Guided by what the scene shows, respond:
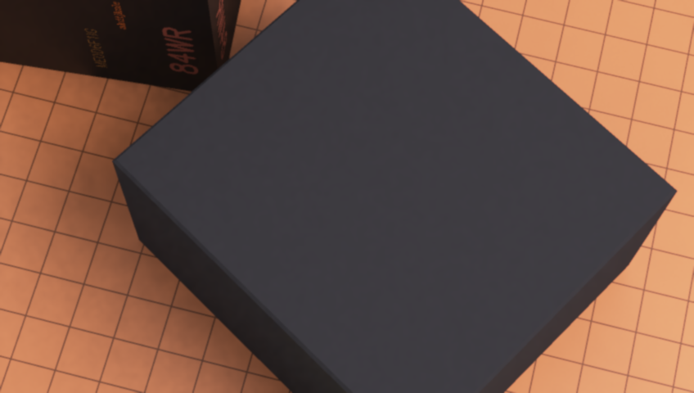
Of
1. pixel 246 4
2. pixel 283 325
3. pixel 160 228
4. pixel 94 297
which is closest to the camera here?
pixel 283 325

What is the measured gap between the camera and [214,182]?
33.7cm

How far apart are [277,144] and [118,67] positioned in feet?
0.261

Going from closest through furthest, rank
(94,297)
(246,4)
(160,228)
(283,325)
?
(283,325) < (160,228) < (94,297) < (246,4)

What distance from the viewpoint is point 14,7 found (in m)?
0.376

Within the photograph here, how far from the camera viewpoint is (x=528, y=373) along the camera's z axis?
1.253 feet

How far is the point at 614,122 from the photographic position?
1.339 feet

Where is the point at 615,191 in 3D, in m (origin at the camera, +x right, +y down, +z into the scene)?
(0.063, -0.001, 0.338)

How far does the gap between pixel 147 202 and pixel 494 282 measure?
3.29 inches

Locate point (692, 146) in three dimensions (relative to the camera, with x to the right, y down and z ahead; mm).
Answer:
(97, -14, 406)

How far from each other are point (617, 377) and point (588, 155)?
7.2cm

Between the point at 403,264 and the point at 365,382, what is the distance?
0.029m

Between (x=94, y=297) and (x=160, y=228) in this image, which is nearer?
(x=160, y=228)

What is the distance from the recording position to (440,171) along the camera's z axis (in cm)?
33.9

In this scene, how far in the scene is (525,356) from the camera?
1.137 ft

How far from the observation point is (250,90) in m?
0.345

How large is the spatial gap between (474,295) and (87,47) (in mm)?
133

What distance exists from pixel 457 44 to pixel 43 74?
127 mm

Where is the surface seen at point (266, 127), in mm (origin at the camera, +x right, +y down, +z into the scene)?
(-19, -16, 342)

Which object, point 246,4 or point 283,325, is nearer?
point 283,325

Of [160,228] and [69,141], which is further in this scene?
[69,141]

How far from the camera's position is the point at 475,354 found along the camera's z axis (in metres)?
0.324

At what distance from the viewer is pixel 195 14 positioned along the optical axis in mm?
363
